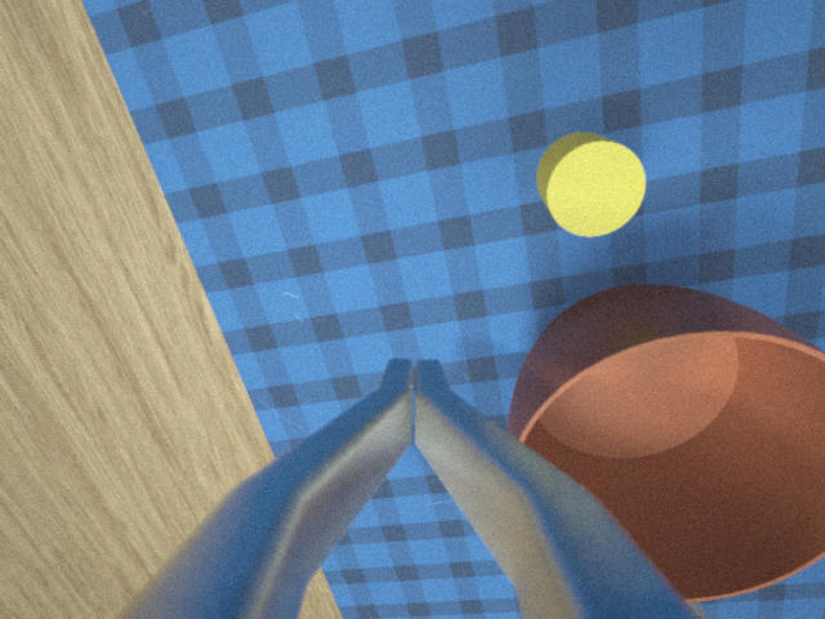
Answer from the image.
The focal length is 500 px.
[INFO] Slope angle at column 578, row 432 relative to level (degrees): 0
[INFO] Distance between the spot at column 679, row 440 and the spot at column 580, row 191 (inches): 5
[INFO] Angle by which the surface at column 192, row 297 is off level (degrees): 0
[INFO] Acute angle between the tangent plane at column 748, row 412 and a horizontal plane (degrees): 71
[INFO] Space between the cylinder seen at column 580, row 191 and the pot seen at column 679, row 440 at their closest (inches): 1
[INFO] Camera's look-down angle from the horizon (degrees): 64
